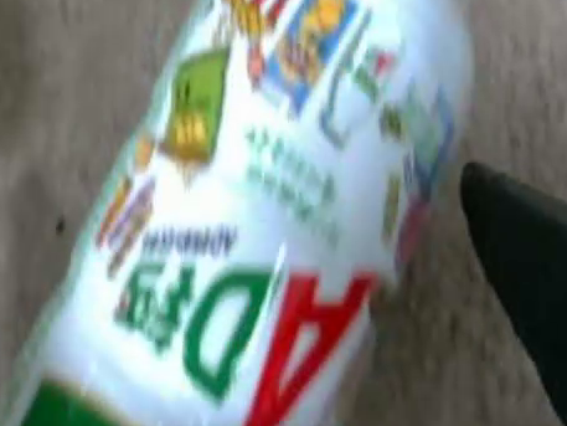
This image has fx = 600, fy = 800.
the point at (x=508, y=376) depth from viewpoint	170 mm
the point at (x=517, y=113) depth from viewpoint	178 mm
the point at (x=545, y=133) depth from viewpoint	178 mm
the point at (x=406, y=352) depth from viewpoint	167 mm
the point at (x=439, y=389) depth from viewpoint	167 mm
